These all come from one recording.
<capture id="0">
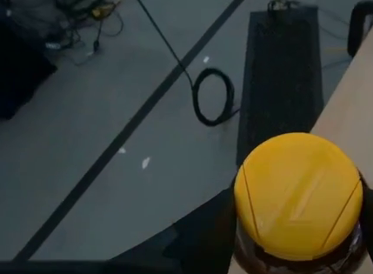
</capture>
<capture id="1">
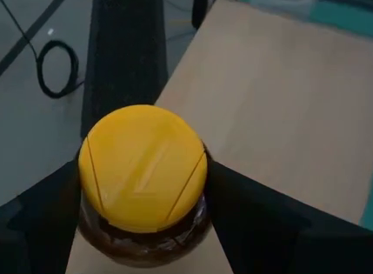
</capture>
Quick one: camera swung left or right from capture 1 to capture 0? left
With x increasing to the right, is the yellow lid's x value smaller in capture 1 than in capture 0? yes
